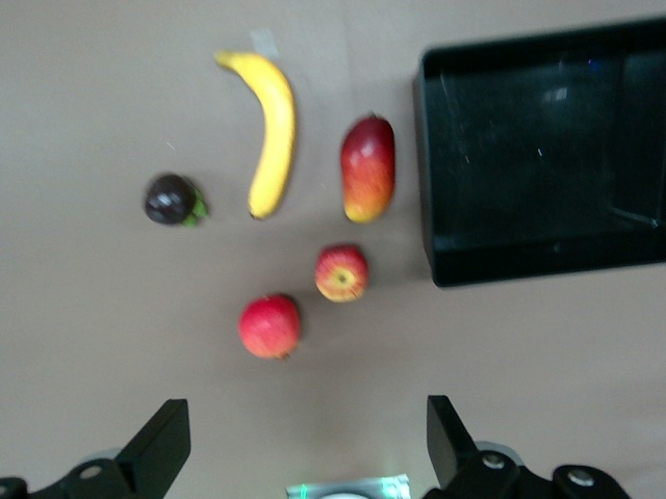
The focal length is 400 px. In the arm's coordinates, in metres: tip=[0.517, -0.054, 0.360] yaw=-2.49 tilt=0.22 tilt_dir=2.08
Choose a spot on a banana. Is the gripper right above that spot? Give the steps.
Banana: at (264, 78)
Spot straight below the gripper: (336, 216)
Offset right in the picture ≈ -0.072 m
Offset up in the picture ≈ 0.162 m
Picture right, in the arm's axes = (cos(yaw), sin(yaw)) = (cos(-2.49), sin(-2.49)) = (-0.795, -0.606)
Picture up, in the arm's axes = (-sin(yaw), cos(yaw)) = (0.606, -0.795)
Move = offset right * picture right + offset up * picture up = -0.072 * (-0.795, -0.606) + 0.162 * (0.606, -0.795) = (0.155, -0.085) m
Target = tip + move = (0.517, -0.054) + (0.155, -0.085) = (0.672, -0.139) m
Distance to move = sqrt(0.155^2 + (-0.085)^2) = 0.177 m
Lined up (within 0.02 m)? 0.177 >= 0.02, so no
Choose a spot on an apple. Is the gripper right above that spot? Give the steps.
Apple: at (340, 270)
Spot straight below the gripper: (336, 216)
Offset right in the picture ≈ 0.006 m
Offset up in the picture ≈ -0.051 m
Picture right, in the arm's axes = (cos(yaw), sin(yaw)) = (cos(-2.49), sin(-2.49)) = (-0.795, -0.606)
Picture up, in the arm's axes = (-sin(yaw), cos(yaw)) = (0.606, -0.795)
Move = offset right * picture right + offset up * picture up = 0.006 * (-0.795, -0.606) + (-0.051) * (0.606, -0.795) = (-0.036, 0.037) m
Target = tip + move = (0.517, -0.054) + (-0.036, 0.037) = (0.481, -0.017) m
Distance to move = sqrt((-0.036)^2 + 0.037^2) = 0.052 m
Lined up (within 0.02 m)? 0.052 >= 0.02, so no
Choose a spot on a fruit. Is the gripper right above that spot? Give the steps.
Fruit: at (368, 146)
Spot straight below the gripper: (336, 216)
Offset right in the picture ≈ 0.039 m
Offset up in the picture ≈ 0.090 m
Picture right, in the arm's axes = (cos(yaw), sin(yaw)) = (cos(-2.49), sin(-2.49)) = (-0.795, -0.606)
Picture up, in the arm's axes = (-sin(yaw), cos(yaw)) = (0.606, -0.795)
Move = offset right * picture right + offset up * picture up = 0.039 * (-0.795, -0.606) + 0.090 * (0.606, -0.795) = (0.024, -0.095) m
Target = tip + move = (0.517, -0.054) + (0.024, -0.095) = (0.541, -0.149) m
Distance to move = sqrt(0.024^2 + (-0.095)^2) = 0.098 m
Lined up (within 0.02 m)? 0.098 >= 0.02, so no
